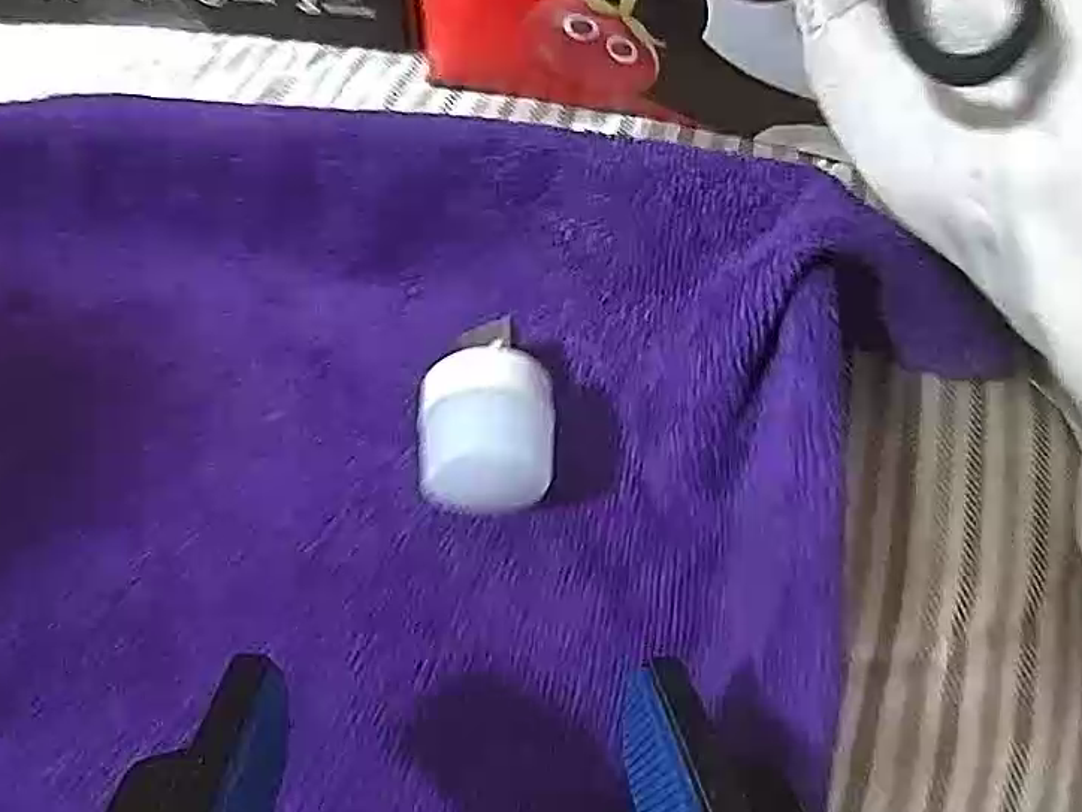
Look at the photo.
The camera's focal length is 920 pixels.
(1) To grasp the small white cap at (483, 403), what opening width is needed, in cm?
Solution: 2.3 cm.
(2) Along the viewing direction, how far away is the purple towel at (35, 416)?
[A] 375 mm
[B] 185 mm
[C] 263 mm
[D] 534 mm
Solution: [B] 185 mm
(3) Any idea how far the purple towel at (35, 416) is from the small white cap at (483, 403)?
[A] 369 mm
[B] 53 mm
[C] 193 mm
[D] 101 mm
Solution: [D] 101 mm
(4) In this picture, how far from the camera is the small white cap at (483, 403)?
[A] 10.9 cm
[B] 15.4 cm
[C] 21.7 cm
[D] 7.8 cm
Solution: [B] 15.4 cm
